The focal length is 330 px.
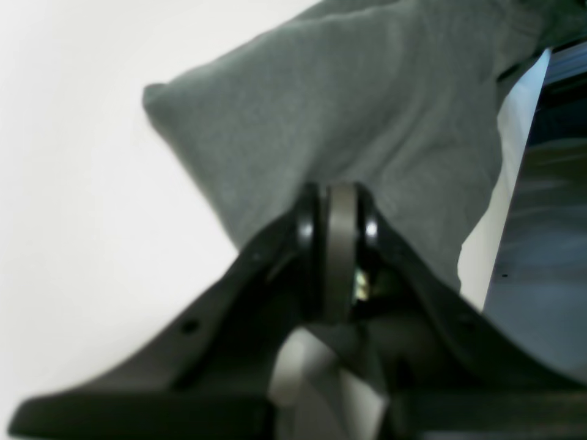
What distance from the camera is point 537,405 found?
3.7 cm

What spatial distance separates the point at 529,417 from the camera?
0.120 ft

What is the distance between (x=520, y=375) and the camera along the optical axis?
1.96 inches

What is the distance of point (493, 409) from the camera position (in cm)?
3.8

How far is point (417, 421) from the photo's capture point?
1.47 inches

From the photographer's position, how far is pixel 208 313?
6.9 cm
